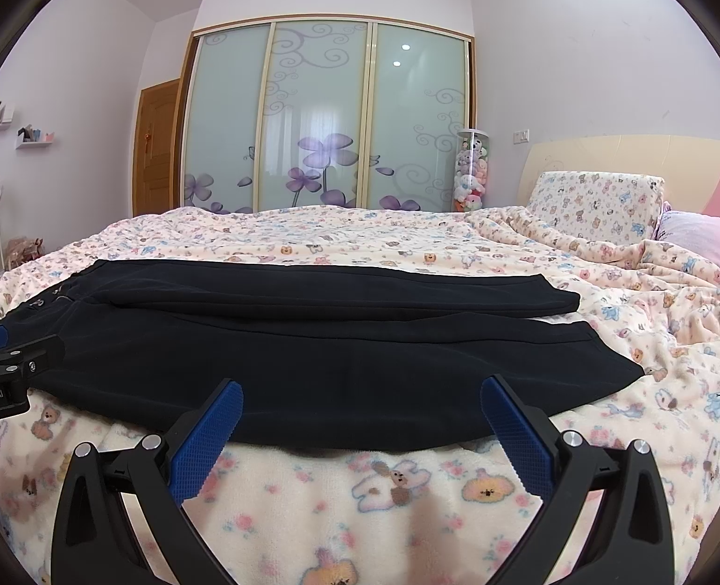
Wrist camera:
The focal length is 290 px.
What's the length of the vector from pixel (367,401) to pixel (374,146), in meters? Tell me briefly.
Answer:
From pixel (367,401) to pixel (374,146) it is 2.213 meters.
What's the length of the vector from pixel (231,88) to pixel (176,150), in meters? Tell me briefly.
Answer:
From pixel (231,88) to pixel (176,150) it is 0.697 meters.
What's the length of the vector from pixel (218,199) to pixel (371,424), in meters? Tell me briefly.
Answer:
From pixel (218,199) to pixel (371,424) it is 2.414 meters.
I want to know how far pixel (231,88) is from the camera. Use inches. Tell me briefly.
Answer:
Looking through the camera, pixel (231,88) is about 69.1 inches away.
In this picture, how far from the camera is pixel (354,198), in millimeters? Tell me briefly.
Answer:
Pixel (354,198) has a depth from the camera of 2174 millimeters.
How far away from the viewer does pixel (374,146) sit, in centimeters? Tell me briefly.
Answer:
The distance from the camera to pixel (374,146) is 204.4 centimeters.
